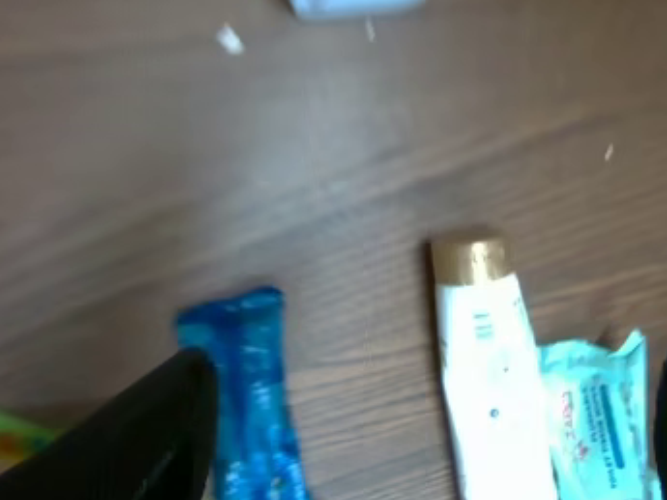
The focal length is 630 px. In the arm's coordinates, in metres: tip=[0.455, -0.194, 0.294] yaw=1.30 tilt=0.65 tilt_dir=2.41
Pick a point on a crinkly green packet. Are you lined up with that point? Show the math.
Crinkly green packet: pixel (594, 379)
Spot straight below the gripper: (263, 270)
Gap right in the picture: about 0.210 m
Gap up in the picture: about -0.071 m
Picture right, in the arm's axes = (cos(yaw), sin(yaw)) = (cos(1.30), sin(1.30)) = (0.267, 0.964)
Picture up, in the arm's axes = (-sin(yaw), cos(yaw)) = (-0.964, 0.267)
Move = gap right * picture right + gap up * picture up = 0.210 * (0.267, 0.964) + (-0.071) * (-0.964, 0.267) = (0.125, 0.183) m
Target = tip + move = (0.455, -0.194) + (0.125, 0.183) = (0.580, -0.011) m
Distance to move = sqrt(0.125^2 + 0.183^2) = 0.222 m
Lined up (within 0.02 m)? 0.222 >= 0.02, so no
